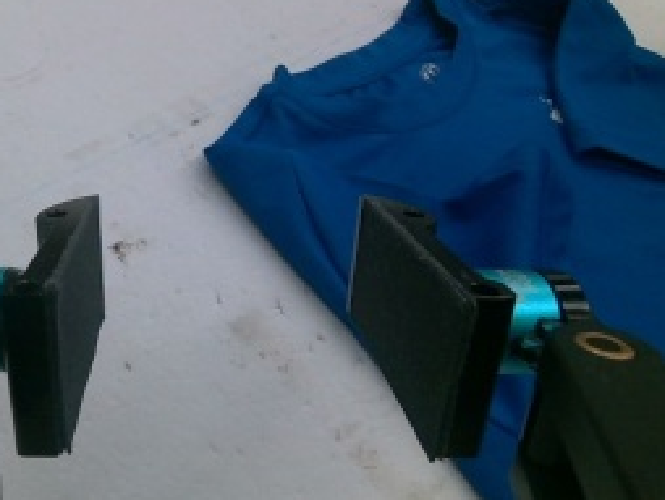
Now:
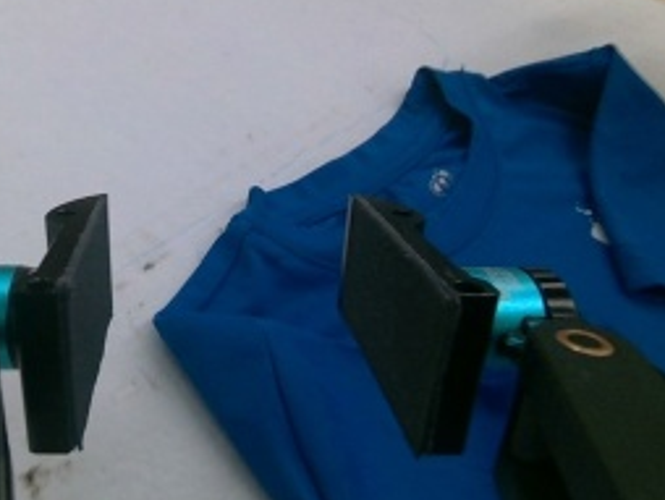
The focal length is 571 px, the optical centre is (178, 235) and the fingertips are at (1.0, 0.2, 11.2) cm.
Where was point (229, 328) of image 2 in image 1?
[263, 153]
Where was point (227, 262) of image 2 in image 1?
[258, 117]
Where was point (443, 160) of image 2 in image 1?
[432, 58]
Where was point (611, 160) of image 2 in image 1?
[572, 62]
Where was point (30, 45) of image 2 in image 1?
out of view
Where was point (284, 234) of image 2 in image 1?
[303, 97]
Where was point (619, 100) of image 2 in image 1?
[581, 12]
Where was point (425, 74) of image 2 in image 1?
out of view
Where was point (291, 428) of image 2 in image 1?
[309, 217]
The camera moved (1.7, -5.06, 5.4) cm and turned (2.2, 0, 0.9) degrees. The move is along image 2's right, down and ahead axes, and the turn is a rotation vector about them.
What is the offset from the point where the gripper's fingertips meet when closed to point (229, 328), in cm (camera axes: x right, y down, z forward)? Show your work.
Same point in image 1: (263, 153)
Lens distortion: small
Without the rotation = (263, 153) rotated by (-2.2, 0, -0.9) degrees = (261, 174)
Disparity in y = 174 - 328 = -154 px
Pixels from centre = 174 - 235 = -61 px
Depth = (focal length * move down - pixels from centre * move ahead) / disparity = (571 * (-5.06) - (-61) * 5.4) / (-154) = (-2889.26 - (-329.4)) / (-154) = -2559.86 / (-154) = 16.6 cm
Right of the camera = (x - centre x) * depth / focal length = (229 - 178) * 16.6 / 571 = 1.5 cm
Down from the camera = (y - centre y) * depth / focal length = (328 - 235) * 16.6 / 571 = 2.7 cm
Offset = (right, down, depth) - fingertips = (1.5, 2.7, 16.6) - (1.0, 0.2, 11.2) = (0.5, 2.5, 5.4) cm
Between the fingers? no
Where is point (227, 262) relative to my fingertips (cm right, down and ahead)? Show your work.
Same point in image 1: (258, 117)
Lens distortion: small
Without the rotation = (258, 117) rotated by (-2.2, 0, -0.9) degrees = (256, 138)
Disparity in y = 138 - 262 = -124 px
Pixels from centre = 138 - 235 = -97 px
Depth = (focal length * move down - pixels from centre * move ahead) / disparity = (571 * (-5.06) - (-97) * 5.4) / (-124) = (-2889.26 - (-523.8)) / (-124) = -2365.46 / (-124) = 19.1 cm
Right of the camera = (x - centre x) * depth / focal length = (227 - 178) * 19.1 / 571 = 1.6 cm
Down from the camera = (y - centre y) * depth / focal length = (262 - 235) * 19.1 / 571 = 0.9 cm
Offset = (right, down, depth) - fingertips = (1.6, 0.9, 19.1) - (1.0, 0.2, 11.2) = (0.6, 0.7, 7.9) cm
Between the fingers? no
